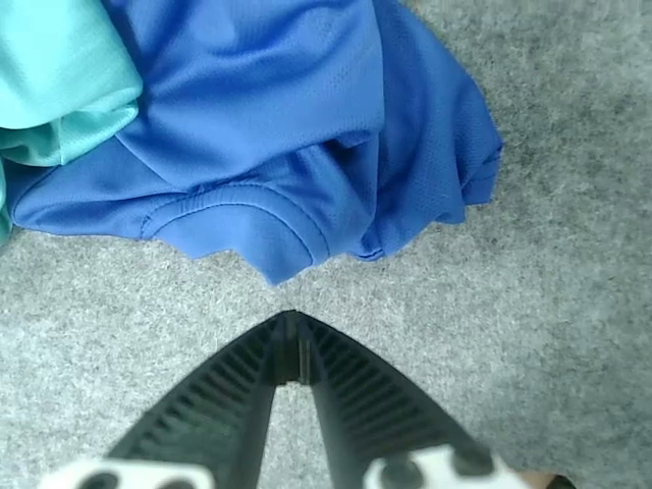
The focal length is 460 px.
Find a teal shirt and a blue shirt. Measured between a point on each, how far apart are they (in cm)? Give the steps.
Teal shirt: at (56, 88), depth ~ 14.3 cm
Blue shirt: at (294, 123), depth ~ 14.7 cm
Offset in the image plane ~ 7.4 cm
Depth offset = 14.7 - 14.3 = 0.4 cm
Total distance = sqrt(offset in the image plane**2 + depth offset**2) = sqrt(7.4**2 + 0.4**2) = 7.4 cm
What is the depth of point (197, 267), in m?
0.206
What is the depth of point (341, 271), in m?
0.198
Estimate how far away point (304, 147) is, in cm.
15.0
